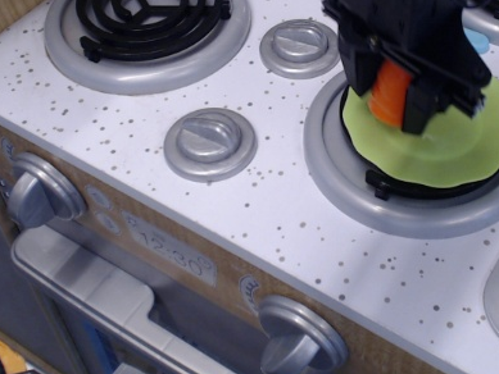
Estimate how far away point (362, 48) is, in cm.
40.8
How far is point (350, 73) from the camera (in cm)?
42.2
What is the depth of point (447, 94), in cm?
38.0
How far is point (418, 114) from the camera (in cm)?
39.3
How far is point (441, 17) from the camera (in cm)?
37.3
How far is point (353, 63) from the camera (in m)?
0.411
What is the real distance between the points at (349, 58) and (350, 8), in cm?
2.8
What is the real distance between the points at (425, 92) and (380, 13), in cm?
4.4
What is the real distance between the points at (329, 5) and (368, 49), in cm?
3.2
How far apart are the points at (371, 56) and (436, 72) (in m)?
0.059
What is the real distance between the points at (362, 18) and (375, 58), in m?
0.051
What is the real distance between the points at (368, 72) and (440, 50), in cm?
7.4
